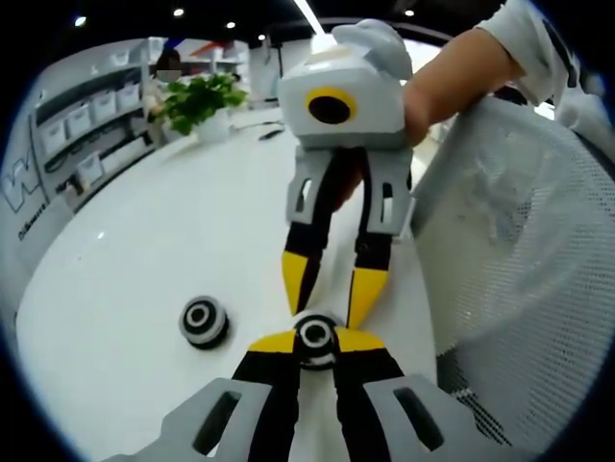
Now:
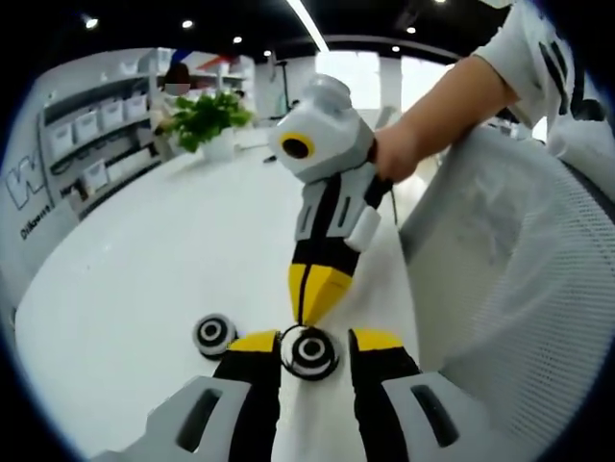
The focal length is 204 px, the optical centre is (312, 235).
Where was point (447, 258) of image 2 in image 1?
[454, 235]
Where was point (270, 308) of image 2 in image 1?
[264, 290]
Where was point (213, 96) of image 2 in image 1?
[206, 78]
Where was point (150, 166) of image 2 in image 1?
[144, 154]
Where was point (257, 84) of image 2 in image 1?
[251, 67]
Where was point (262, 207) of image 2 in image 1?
[257, 184]
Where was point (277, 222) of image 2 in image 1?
[272, 199]
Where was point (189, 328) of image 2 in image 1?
[177, 315]
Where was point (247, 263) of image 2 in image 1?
[239, 242]
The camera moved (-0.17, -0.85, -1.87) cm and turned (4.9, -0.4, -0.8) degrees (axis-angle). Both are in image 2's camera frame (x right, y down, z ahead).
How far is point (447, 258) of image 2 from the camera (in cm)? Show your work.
In image 1: (454, 235)
Lens distortion: too large to triangulate
Estimated depth ~ 20.7 cm
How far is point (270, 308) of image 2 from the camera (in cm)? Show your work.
In image 1: (264, 290)
Lens distortion: small
Corrected for the turn = (264, 290) rotated by (-4.9, 0.4, 0.8) degrees = (263, 308)
Disparity in x = 263 - 270 = -7 px, too small to triangulate
Estimated depth ~ 19.3 cm
